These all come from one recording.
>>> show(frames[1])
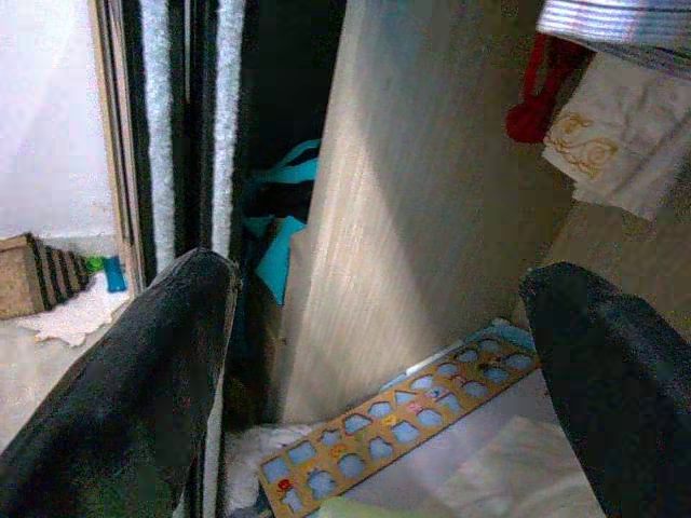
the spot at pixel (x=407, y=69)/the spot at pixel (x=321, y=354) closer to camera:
The spot at pixel (x=407, y=69)
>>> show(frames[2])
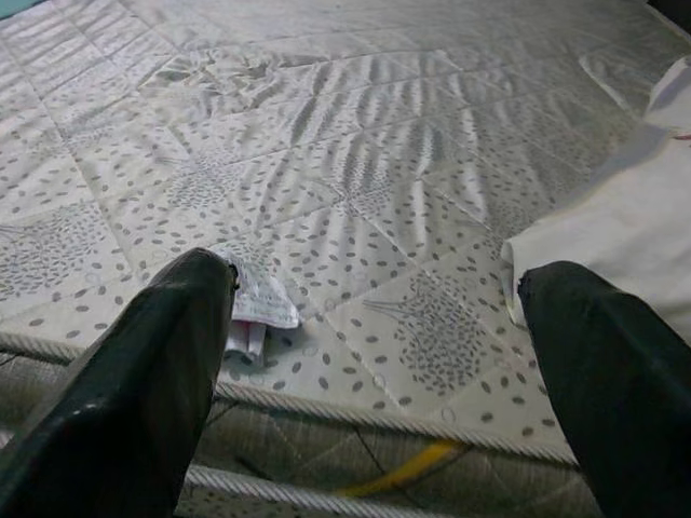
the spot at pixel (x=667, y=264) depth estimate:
28 cm
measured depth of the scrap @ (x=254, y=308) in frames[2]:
28 cm
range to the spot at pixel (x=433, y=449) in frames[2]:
27 cm
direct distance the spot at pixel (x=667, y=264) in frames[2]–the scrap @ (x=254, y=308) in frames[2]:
27 cm
